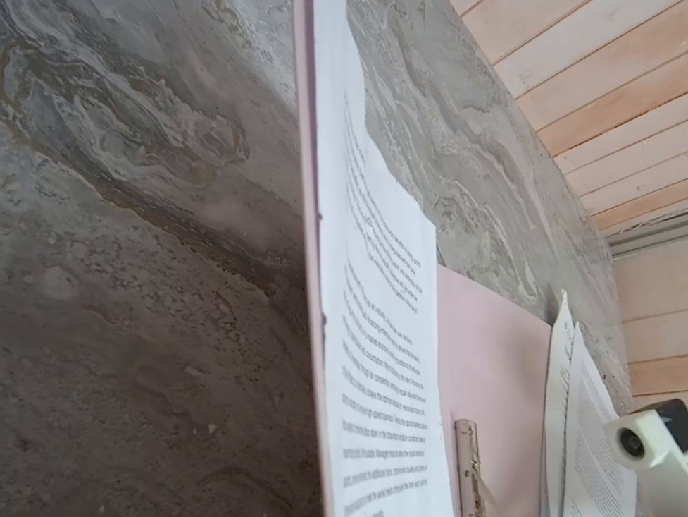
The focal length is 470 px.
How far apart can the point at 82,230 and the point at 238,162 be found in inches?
3.17

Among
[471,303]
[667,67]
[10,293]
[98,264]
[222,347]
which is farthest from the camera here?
[667,67]

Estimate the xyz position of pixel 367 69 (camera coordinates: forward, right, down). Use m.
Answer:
(0.340, 0.015, -0.115)

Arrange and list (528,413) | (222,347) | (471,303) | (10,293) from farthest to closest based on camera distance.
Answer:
(528,413)
(471,303)
(222,347)
(10,293)

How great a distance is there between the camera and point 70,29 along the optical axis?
179mm

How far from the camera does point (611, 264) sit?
845mm

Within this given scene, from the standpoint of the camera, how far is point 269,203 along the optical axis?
0.761ft

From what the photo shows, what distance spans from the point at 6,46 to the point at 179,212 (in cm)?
7.0

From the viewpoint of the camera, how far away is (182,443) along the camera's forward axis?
163 mm

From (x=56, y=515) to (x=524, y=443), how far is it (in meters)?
0.353

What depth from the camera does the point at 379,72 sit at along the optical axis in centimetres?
35.3

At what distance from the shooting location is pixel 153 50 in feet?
0.674

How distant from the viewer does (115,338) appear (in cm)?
15.7

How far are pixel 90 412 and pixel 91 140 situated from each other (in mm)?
89

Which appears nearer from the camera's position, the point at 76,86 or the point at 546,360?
the point at 76,86

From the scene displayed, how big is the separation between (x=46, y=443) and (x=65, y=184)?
79mm

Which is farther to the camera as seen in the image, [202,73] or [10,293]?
[202,73]

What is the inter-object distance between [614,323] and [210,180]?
747mm

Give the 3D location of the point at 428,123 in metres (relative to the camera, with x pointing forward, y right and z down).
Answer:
(0.394, 0.066, -0.096)

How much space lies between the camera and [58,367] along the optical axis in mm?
141

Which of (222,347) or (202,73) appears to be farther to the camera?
(202,73)

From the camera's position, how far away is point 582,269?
0.667 metres

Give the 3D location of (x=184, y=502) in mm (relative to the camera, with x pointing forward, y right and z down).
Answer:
(157, -57, 81)
